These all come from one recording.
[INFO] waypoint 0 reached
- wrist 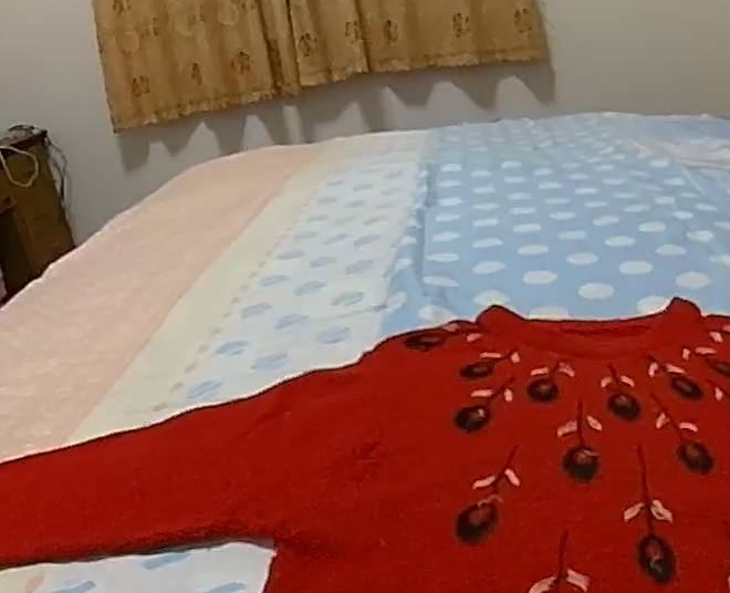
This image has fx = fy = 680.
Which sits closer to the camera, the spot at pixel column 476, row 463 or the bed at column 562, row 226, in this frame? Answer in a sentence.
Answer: Between the spot at pixel column 476, row 463 and the bed at column 562, row 226, the one more in the foreground is the spot at pixel column 476, row 463.
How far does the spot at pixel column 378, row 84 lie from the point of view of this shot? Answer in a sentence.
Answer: The scene depth at the spot at pixel column 378, row 84 is 2.30 m.
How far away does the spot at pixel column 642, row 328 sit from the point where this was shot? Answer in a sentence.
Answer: The camera's distance to the spot at pixel column 642, row 328 comes out to 0.47 m.
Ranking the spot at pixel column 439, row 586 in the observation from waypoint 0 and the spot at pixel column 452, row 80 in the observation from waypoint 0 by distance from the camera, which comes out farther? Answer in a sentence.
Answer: Of the pair the spot at pixel column 439, row 586 in the observation from waypoint 0 and the spot at pixel column 452, row 80 in the observation from waypoint 0, the one farther out is the spot at pixel column 452, row 80 in the observation from waypoint 0.
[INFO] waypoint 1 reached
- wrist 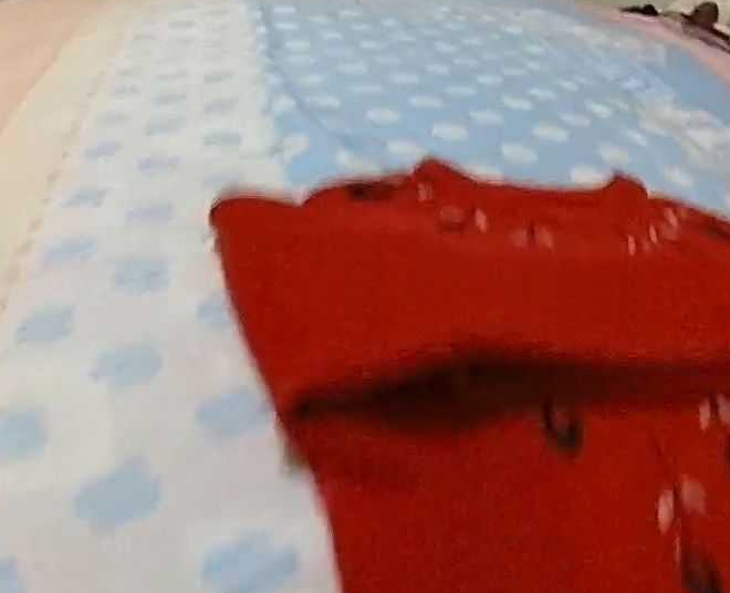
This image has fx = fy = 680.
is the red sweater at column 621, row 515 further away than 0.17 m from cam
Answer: Yes
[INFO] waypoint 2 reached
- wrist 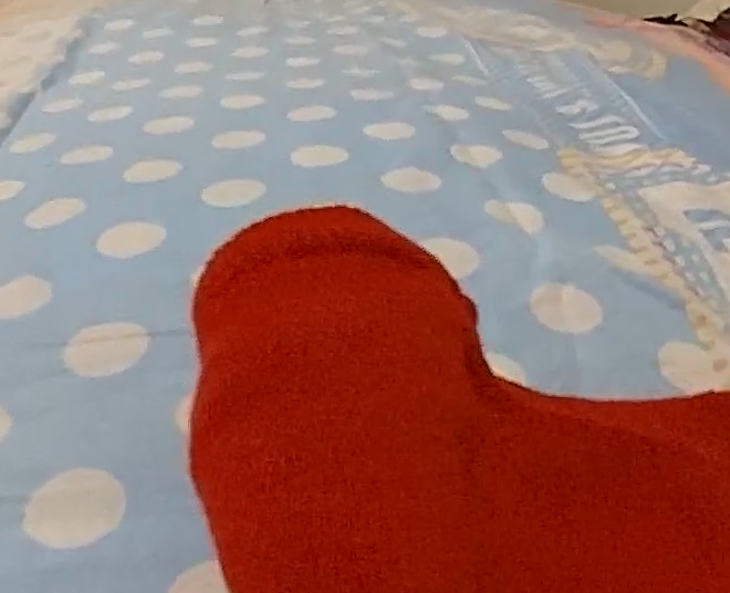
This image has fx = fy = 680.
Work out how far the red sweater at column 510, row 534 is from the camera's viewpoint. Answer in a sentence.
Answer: From the viewpoint of this photo, the red sweater at column 510, row 534 is 0.12 m away.
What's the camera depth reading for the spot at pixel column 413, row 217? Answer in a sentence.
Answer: Looking through the camera, the spot at pixel column 413, row 217 is about 0.32 m away.
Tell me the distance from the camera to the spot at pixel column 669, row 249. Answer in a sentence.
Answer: Seen from the camera, the spot at pixel column 669, row 249 lies at a depth of 0.33 m.
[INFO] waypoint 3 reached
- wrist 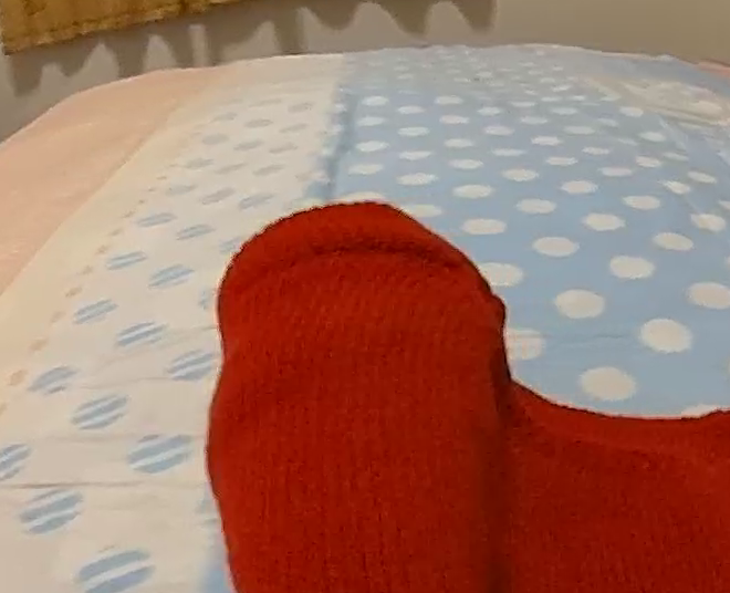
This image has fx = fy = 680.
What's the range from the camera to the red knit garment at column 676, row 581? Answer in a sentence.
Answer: The red knit garment at column 676, row 581 has a depth from the camera of 0.11 m.
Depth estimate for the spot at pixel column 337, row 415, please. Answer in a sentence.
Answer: From the lens, the spot at pixel column 337, row 415 is about 0.12 m away.
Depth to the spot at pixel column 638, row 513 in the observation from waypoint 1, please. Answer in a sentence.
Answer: The spot at pixel column 638, row 513 in the observation from waypoint 1 is at a depth of 0.22 m.
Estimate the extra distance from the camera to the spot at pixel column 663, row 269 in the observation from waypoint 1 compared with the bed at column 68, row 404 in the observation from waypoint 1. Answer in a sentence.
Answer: The distance from the camera to the spot at pixel column 663, row 269 in the observation from waypoint 1 exceeds that to the bed at column 68, row 404 in the observation from waypoint 1 by 0.10 m.
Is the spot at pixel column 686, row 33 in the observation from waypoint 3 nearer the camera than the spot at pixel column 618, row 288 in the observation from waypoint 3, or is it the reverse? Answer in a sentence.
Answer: Of the spot at pixel column 618, row 288 in the observation from waypoint 3 and the spot at pixel column 686, row 33 in the observation from waypoint 3, the one nearer the lens is the spot at pixel column 618, row 288 in the observation from waypoint 3.
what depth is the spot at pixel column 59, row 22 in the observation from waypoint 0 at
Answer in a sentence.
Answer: Looking through the camera, the spot at pixel column 59, row 22 in the observation from waypoint 0 is about 2.26 m away.
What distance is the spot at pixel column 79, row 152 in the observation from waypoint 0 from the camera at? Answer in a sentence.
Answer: The range from the camera to the spot at pixel column 79, row 152 in the observation from waypoint 0 is 2.46 m.
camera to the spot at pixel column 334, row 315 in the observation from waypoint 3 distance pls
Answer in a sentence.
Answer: The range from the camera to the spot at pixel column 334, row 315 in the observation from waypoint 3 is 0.14 m.
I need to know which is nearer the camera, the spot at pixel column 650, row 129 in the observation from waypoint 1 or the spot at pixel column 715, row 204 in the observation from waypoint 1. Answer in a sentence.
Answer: Checking the spot at pixel column 650, row 129 in the observation from waypoint 1 against the spot at pixel column 715, row 204 in the observation from waypoint 1, the one with less depth is the spot at pixel column 715, row 204 in the observation from waypoint 1.
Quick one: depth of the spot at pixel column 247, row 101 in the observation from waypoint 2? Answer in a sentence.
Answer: Measured from the camera, the spot at pixel column 247, row 101 in the observation from waypoint 2 is 0.45 m away.
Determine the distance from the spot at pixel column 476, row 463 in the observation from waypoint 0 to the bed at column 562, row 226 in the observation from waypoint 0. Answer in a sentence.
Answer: The spot at pixel column 476, row 463 in the observation from waypoint 0 and the bed at column 562, row 226 in the observation from waypoint 0 are 0.43 m apart.
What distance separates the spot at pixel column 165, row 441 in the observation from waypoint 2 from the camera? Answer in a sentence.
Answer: The distance from the camera to the spot at pixel column 165, row 441 in the observation from waypoint 2 is 0.20 m.
